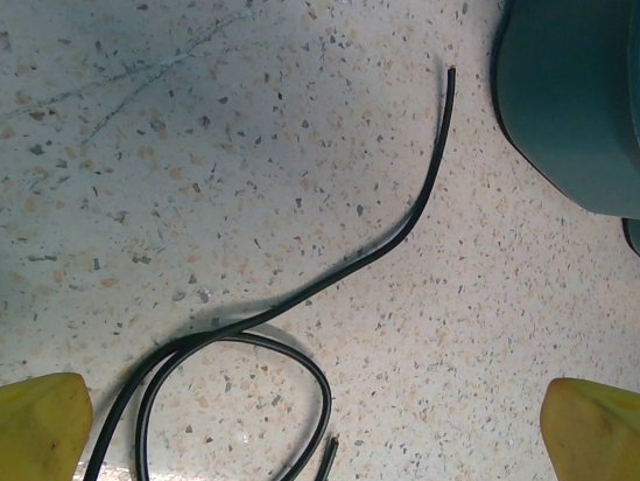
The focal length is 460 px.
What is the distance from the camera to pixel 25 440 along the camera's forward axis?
0.243 ft

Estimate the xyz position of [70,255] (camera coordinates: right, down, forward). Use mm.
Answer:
(-64, 4, 114)

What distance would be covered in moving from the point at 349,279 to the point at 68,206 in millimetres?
98

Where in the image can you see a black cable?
(424, 194)

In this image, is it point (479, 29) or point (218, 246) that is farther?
point (479, 29)

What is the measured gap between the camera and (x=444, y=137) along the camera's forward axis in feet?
0.634

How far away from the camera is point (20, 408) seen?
7.3 centimetres

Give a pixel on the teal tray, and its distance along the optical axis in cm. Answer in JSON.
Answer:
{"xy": [570, 95], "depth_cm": 17.7}

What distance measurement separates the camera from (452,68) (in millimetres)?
193

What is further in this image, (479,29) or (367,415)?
(479,29)

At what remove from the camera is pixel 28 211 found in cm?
10.8

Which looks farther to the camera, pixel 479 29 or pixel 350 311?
pixel 479 29

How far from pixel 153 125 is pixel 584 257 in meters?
0.268

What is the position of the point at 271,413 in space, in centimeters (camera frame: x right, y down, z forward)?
(-1.7, 5.9, 15.5)

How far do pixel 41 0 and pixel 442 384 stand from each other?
20.4cm

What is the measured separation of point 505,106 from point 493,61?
0.025 m

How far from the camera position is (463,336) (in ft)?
0.712

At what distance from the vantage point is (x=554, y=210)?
25.7 cm

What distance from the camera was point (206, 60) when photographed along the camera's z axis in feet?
0.429
